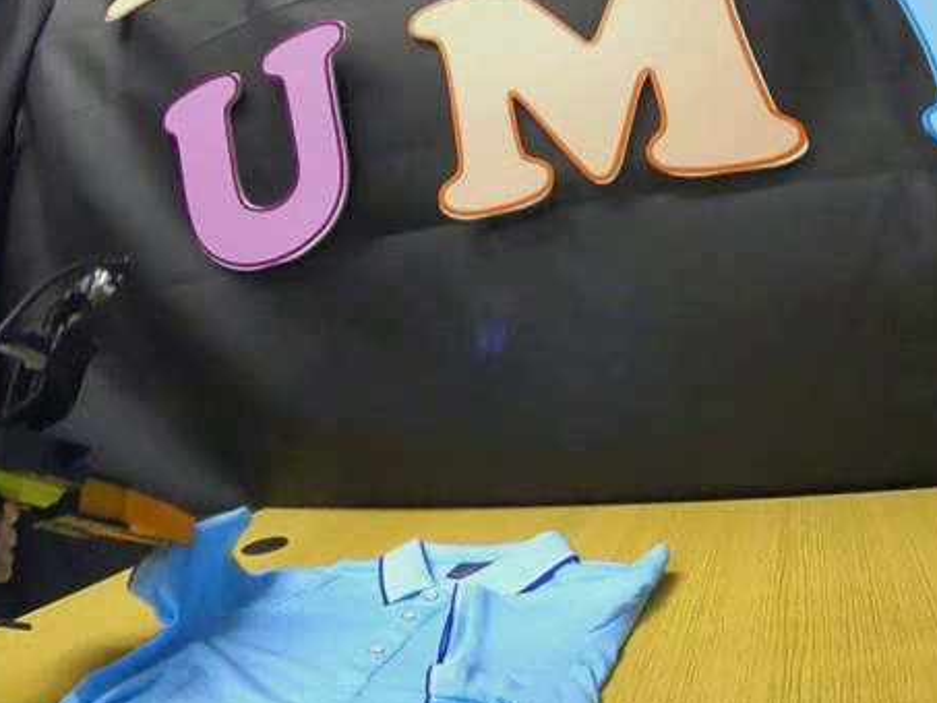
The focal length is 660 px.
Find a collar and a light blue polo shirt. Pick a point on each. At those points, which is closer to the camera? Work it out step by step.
Collar: at (522, 561), depth ≈ 54.6 cm
Light blue polo shirt: at (447, 654), depth ≈ 40.5 cm
Compare the depths: 40.5 < 54.6
Answer: light blue polo shirt
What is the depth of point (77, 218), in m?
0.756
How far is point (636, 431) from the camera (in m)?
0.660
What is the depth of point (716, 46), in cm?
51.4
